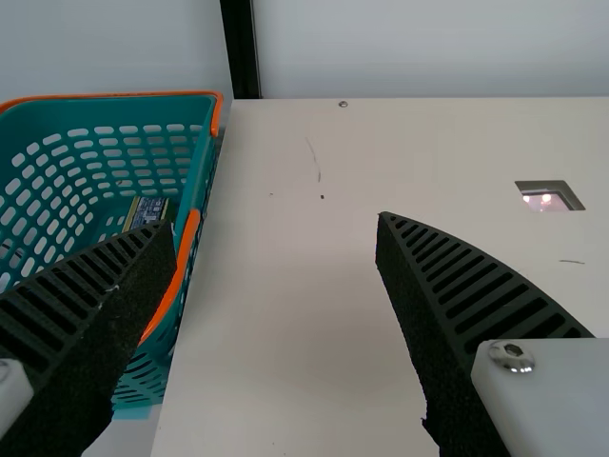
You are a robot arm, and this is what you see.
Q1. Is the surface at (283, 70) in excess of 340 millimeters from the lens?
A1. Yes.

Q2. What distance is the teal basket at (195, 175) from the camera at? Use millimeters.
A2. 341 millimeters.

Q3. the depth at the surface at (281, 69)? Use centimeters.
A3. 57.5 centimeters.

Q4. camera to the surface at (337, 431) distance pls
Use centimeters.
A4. 26.3 centimeters.

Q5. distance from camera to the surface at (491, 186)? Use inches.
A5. 17.1 inches.

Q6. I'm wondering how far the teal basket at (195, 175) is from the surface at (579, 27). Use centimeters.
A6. 59.5 centimeters.

